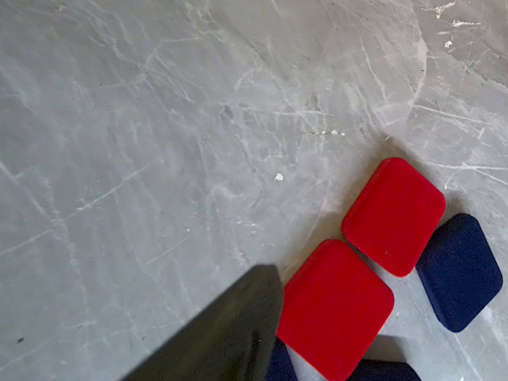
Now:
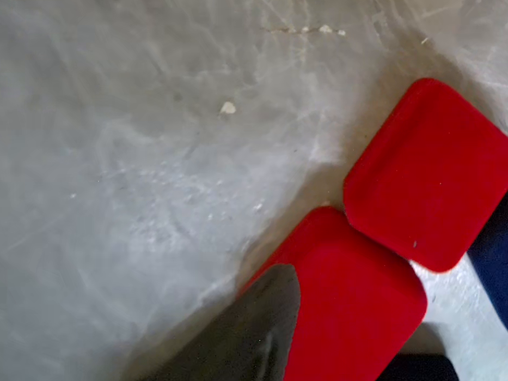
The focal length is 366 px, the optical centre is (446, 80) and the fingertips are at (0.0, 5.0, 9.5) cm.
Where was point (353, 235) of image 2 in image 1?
[347, 252]
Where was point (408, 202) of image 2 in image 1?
[381, 226]
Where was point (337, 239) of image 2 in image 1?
[335, 256]
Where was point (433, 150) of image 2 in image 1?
[395, 194]
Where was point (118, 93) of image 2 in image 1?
[224, 168]
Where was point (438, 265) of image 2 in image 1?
[400, 271]
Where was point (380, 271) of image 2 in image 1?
[363, 277]
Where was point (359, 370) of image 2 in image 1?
[350, 348]
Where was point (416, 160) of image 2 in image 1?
[386, 200]
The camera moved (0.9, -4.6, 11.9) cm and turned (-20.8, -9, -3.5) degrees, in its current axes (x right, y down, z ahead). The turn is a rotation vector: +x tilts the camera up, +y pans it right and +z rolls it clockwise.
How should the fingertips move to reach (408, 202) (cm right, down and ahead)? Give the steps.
Match in image 1: (381, 226)
Lens distortion: small
Corrected for the turn = (381, 226) rotated by (20.8, 9, 3.5) degrees = (438, 83)
Parallax in y = 83 − 202 = -119 px
Pixels from centre = 83 − 80 = 3 px
Depth = (focal length × move down − pixels from centre × move ahead) / parallax = (366 × (-4.6) − 3 × 11.9) / (-119) = (-1683.6 − 35.7) / (-119) = -1719.3 / (-119) = 14.4 cm
Right of the camera ≈ -1.5 cm
Down from the camera ≈ 4.5 cm
Offset = (right, down, depth) − fingertips = (-1.5, 4.5, 14.4) − (0.0, 5.0, 9.5) = (-1.5, -0.5, 4.9) cm
Is that point where the fingertips would close? no
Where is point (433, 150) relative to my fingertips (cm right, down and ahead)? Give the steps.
Match in image 1: (395, 194)
Lens distortion: small, but non-square pixels can throw off triangulation
Estimated depth ≈ 13.7 cm
Right of the camera = (x − centre x) × depth / focal length = (433 − 446) × 13.7 / 366 = -0.5 cm
Down from the camera = (y − centre y) × depth / focal length = (150 − 80) × 13.7 / 366 = 2.6 cm
Offset = (right, down, depth) − fingertips = (-0.5, 2.6, 13.7) − (0.0, 5.0, 9.5) = (-0.5, -2.4, 4.2) cm
Is that point where the fingertips would close? no
